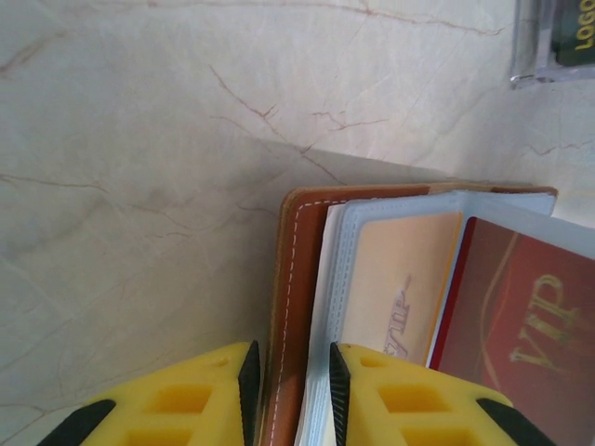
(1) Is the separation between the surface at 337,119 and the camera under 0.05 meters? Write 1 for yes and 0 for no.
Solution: 0
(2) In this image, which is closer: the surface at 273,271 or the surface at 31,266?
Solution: the surface at 31,266
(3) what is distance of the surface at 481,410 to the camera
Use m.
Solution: about 0.06 meters
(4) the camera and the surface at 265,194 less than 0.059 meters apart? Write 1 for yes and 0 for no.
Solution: 0
